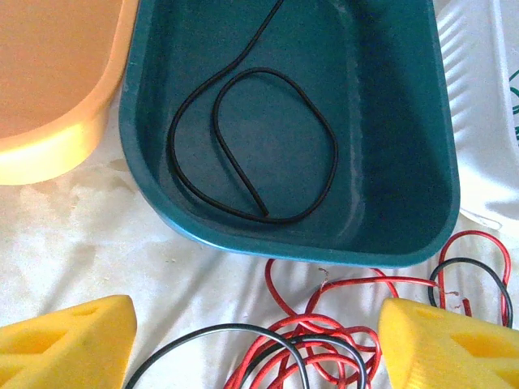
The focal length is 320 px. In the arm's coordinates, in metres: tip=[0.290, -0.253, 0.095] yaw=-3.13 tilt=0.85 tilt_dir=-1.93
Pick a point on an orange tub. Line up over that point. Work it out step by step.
Orange tub: pixel (63, 48)
Spot straight below the gripper: (196, 308)
Offset right in the picture ≈ -0.083 m
Offset up in the picture ≈ 0.134 m
Picture right, in the arm's axes = (cos(yaw), sin(yaw)) = (cos(-3.13), sin(-3.13)) = (-1.000, -0.012)
Picture up, in the arm's axes = (-sin(yaw), cos(yaw)) = (0.012, -1.000)
Move = offset right * picture right + offset up * picture up = -0.083 * (-1.000, -0.012) + 0.134 * (0.012, -1.000) = (0.085, -0.133) m
Target = tip + move = (0.290, -0.253) + (0.085, -0.133) = (0.375, -0.386) m
Distance to move = sqrt(0.085^2 + (-0.133)^2) = 0.158 m
Lined up before the move (within 0.02 m)? 0.158 >= 0.02, so no
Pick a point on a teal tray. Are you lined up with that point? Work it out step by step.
Teal tray: pixel (362, 57)
Spot straight below the gripper: (196, 308)
Offset right in the picture ≈ 0.113 m
Offset up in the picture ≈ 0.184 m
Picture right, in the arm's axes = (cos(yaw), sin(yaw)) = (cos(-3.13), sin(-3.13)) = (-1.000, -0.012)
Picture up, in the arm's axes = (-sin(yaw), cos(yaw)) = (0.012, -1.000)
Move = offset right * picture right + offset up * picture up = 0.113 * (-1.000, -0.012) + 0.184 * (0.012, -1.000) = (-0.111, -0.185) m
Target = tip + move = (0.290, -0.253) + (-0.111, -0.185) = (0.179, -0.438) m
Distance to move = sqrt((-0.111)^2 + (-0.185)^2) = 0.216 m
Lined up (within 0.02 m)? 0.216 >= 0.02, so no
